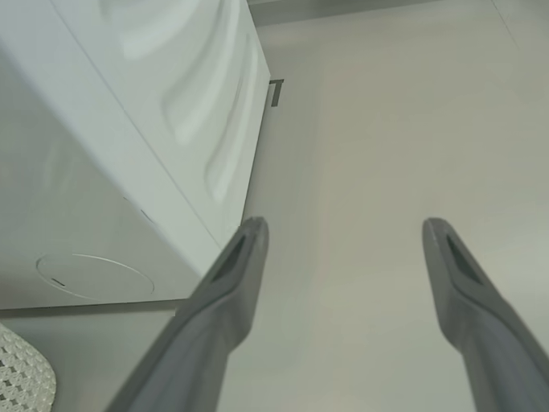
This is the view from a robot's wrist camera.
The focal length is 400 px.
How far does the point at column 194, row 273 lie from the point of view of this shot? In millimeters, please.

427 mm, roughly.

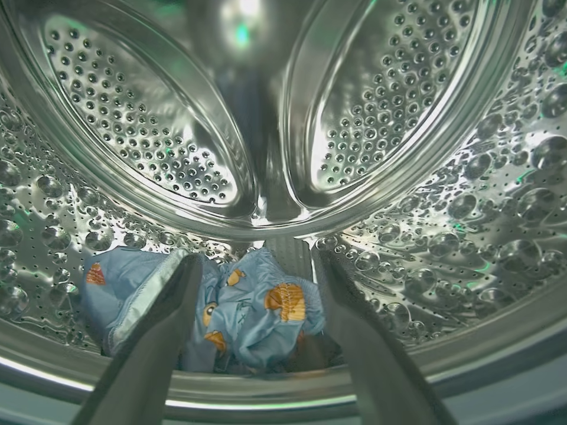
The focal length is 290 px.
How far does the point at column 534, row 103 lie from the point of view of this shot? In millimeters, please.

256 mm, roughly.

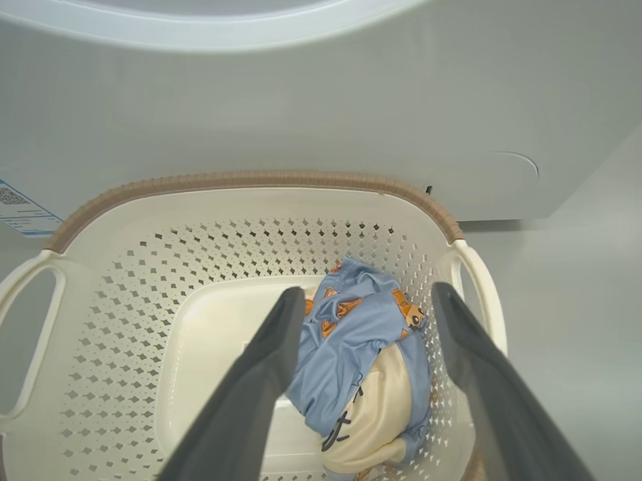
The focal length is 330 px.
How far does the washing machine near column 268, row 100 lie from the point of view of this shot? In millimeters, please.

234 mm, roughly.

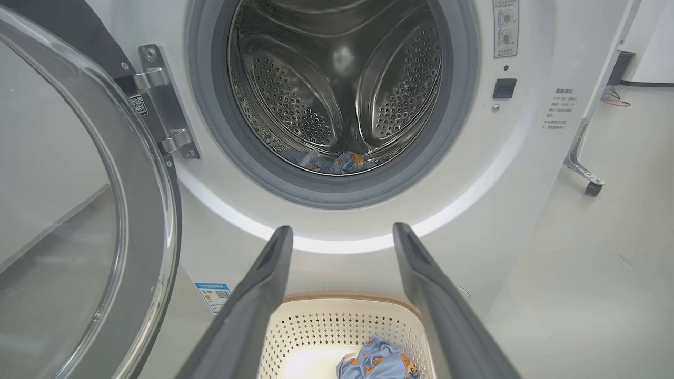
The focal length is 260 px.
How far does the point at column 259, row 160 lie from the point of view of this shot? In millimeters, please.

379 mm, roughly.

